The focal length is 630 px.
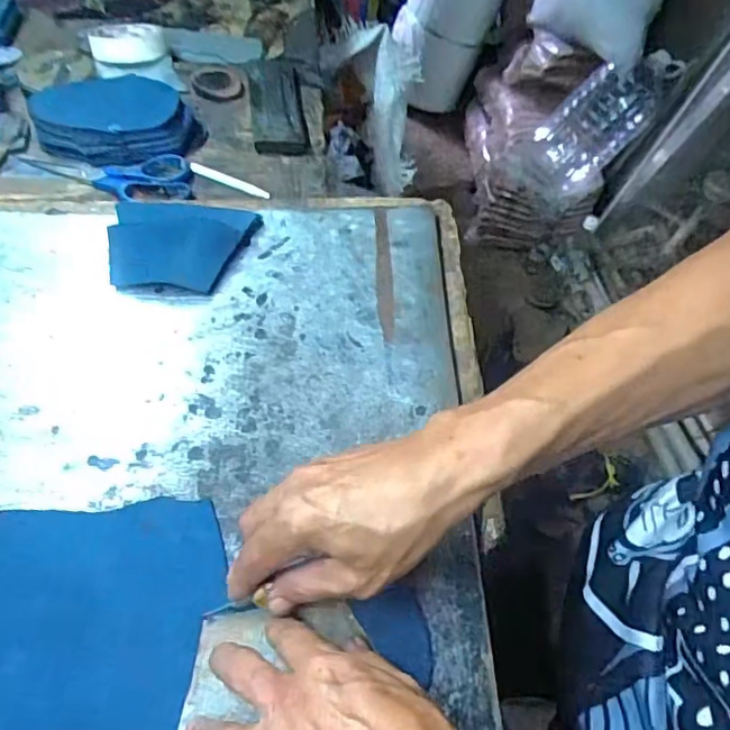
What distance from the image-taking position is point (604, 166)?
1.692 meters

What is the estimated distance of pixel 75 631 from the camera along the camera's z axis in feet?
1.171

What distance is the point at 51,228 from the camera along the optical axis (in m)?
0.537

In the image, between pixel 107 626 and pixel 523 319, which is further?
pixel 523 319

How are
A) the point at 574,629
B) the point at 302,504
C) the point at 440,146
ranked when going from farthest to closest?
1. the point at 440,146
2. the point at 574,629
3. the point at 302,504

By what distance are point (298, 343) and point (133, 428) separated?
0.440ft

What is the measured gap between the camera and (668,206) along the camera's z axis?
67.36 inches

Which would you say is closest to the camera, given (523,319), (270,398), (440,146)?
(270,398)

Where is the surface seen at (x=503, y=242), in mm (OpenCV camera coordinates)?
(406, -360, 1850)

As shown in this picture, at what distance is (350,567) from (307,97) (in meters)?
0.579

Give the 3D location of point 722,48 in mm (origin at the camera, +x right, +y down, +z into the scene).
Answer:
(862, -762, 1521)

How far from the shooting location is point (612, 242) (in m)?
1.778

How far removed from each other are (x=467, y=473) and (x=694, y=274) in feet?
0.524

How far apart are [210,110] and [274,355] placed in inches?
13.80

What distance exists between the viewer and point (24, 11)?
0.769 m

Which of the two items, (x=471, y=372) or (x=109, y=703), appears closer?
(x=109, y=703)

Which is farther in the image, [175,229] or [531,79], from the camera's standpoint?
[531,79]

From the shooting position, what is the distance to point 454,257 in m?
0.544

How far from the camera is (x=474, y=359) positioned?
49.2 centimetres

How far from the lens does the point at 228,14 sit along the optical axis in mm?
847

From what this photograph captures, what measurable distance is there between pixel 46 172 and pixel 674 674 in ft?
2.132

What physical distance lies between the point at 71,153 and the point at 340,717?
22.36 inches

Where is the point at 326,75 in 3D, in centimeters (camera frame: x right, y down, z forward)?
(-6.7, -50.2, 109.7)
